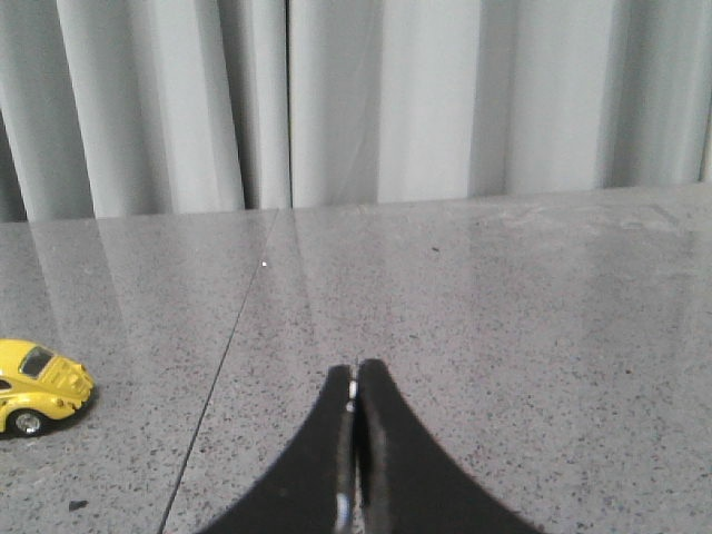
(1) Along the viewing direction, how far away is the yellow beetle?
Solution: About 284 millimeters.
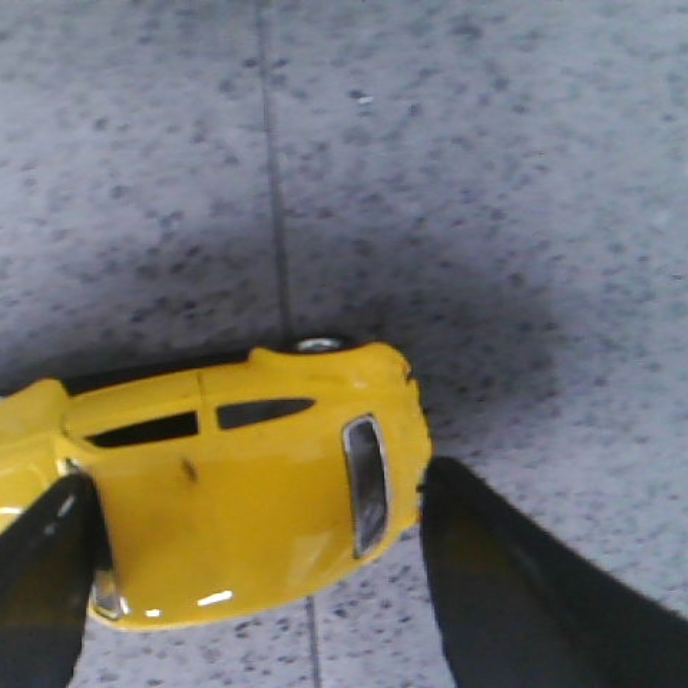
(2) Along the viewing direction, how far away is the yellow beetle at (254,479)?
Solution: About 112 millimeters.
